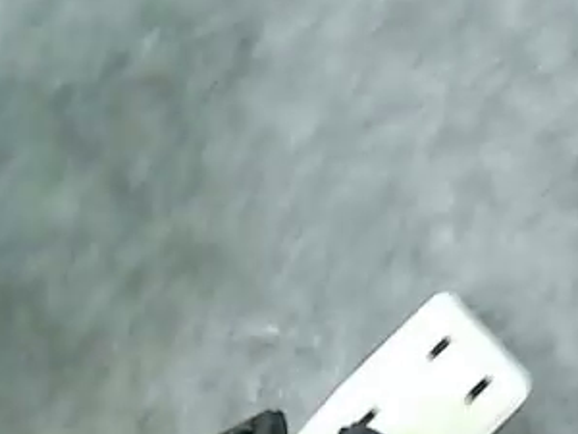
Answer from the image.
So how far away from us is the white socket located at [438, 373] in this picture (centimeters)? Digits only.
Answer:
18.1
